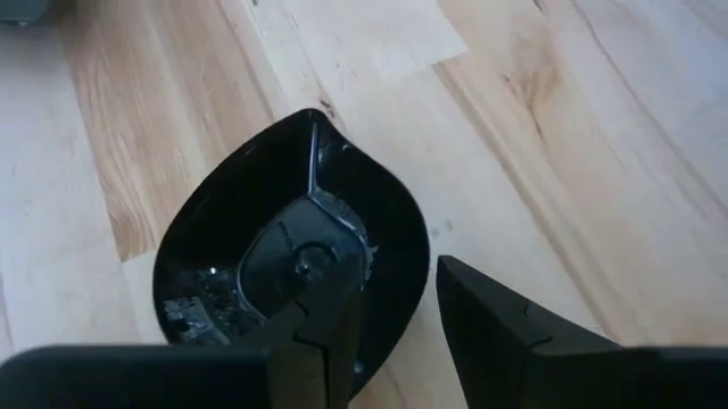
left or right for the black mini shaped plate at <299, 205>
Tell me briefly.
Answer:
To reach the black mini shaped plate at <299, 205>, the hand has to go left.
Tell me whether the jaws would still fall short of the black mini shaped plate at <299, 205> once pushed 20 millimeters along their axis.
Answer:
yes
